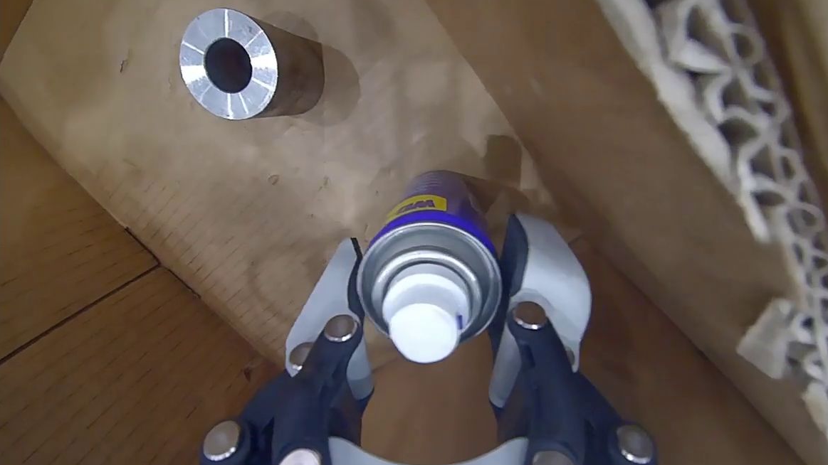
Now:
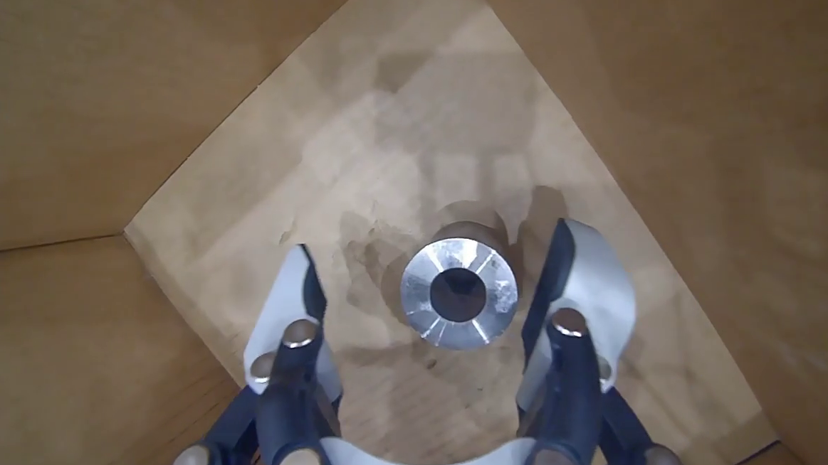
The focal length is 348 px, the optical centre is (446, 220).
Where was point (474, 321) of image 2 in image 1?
[247, 87]
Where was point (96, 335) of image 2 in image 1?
out of view
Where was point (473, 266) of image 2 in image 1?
[236, 36]
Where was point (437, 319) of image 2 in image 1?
[216, 89]
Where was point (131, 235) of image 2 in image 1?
[0, 86]
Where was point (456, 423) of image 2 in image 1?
[306, 229]
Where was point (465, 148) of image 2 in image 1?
out of view
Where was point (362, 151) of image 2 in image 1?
out of view
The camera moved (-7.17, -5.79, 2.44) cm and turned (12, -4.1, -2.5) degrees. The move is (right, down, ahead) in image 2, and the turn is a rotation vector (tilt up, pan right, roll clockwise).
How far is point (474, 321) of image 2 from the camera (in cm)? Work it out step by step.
In image 1: (247, 87)
Lens distortion: small
With the camera's turn undone = (247, 87) rotated by (-12, 4.1, 2.5) degrees = (293, 161)
Disparity in x = 293 - 474 = -181 px
Pixels from centre = 293 - 446 = -153 px
Depth = (focal length * move right - pixels from centre * move ahead) / disparity = (348 * (-7.17) - (-153) * 2.44) / (-181) = (-2495.16 - (-373.32)) / (-181) = -2121.84 / (-181) = 11.7 cm
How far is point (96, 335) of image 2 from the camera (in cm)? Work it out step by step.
In image 1: out of view, so can't triangulate
Depth by eye ≈ 14.2 cm
